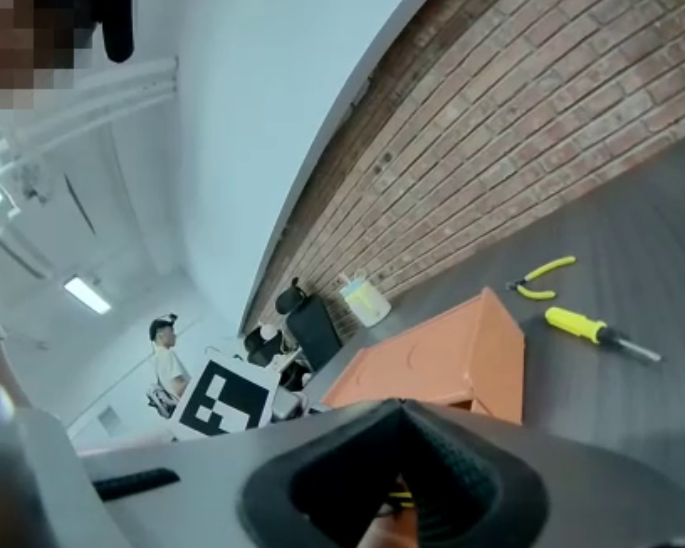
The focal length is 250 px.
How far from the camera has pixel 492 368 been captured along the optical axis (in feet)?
0.561

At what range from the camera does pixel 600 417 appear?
0.338ft

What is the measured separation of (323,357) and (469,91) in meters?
1.586

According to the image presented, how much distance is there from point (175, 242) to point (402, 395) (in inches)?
169.29

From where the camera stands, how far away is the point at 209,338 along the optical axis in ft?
13.704

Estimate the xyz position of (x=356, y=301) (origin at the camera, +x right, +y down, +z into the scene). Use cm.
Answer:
(4.6, 9.2, 84.4)

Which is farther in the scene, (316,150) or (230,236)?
(230,236)

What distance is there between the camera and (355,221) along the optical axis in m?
1.161

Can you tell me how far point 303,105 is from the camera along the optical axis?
0.853 metres

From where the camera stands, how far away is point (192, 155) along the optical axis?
1.735m

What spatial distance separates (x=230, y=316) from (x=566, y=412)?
3996 millimetres

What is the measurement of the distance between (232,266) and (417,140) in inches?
79.64

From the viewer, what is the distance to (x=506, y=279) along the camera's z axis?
1.281 feet

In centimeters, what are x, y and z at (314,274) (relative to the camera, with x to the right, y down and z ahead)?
(-18.0, 0.5, 166.5)

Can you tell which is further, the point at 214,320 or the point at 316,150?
the point at 214,320

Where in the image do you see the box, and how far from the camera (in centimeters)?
(439, 353), 22.8 centimeters

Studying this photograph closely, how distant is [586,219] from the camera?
31.1 cm

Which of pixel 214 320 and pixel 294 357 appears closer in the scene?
pixel 294 357
